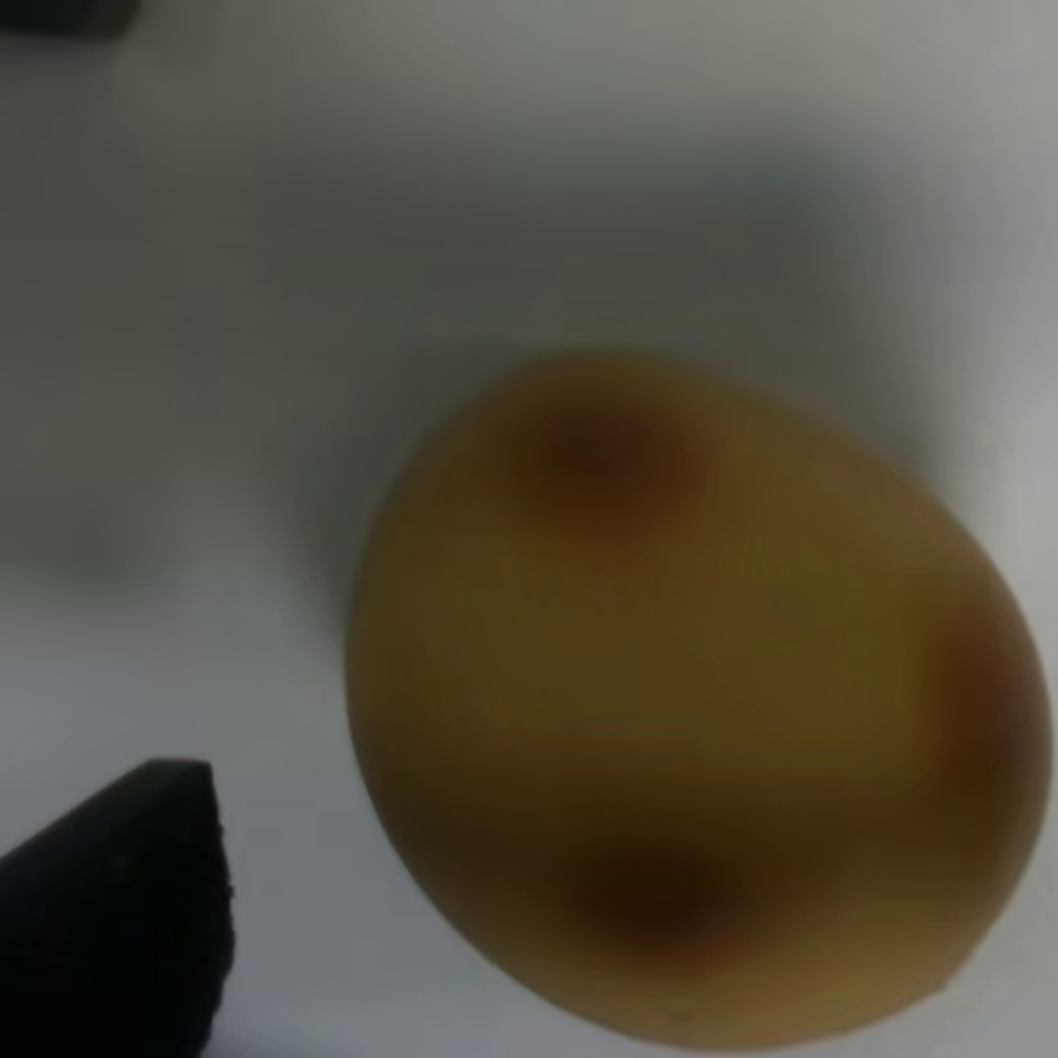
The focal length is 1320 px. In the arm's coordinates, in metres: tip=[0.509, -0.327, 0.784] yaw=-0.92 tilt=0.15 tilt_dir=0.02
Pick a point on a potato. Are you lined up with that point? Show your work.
Potato: at (697, 706)
Where the gripper would land: (752, 877)
Error right in the image ≈ -0.005 m
Error up in the image ≈ 0.015 m
Image right, in the arm's axes = (cos(yaw), sin(yaw)) = (cos(-0.92), sin(-0.92)) = (0.606, -0.796)
Image up, in the arm's axes = (-sin(yaw), cos(yaw)) = (0.796, 0.606)
Move = error right · image right + error up · image up = -0.005 · (0.606, -0.796) + 0.015 · (0.796, 0.606) = (0.009, 0.013) m
Target = tip + move = (0.509, -0.327) + (0.009, 0.013) = (0.518, -0.314) m
Distance to move = √(0.009² + 0.013²) = 0.016 m
Lined up (within 0.02 m)? 0.016 < 0.02, so yes
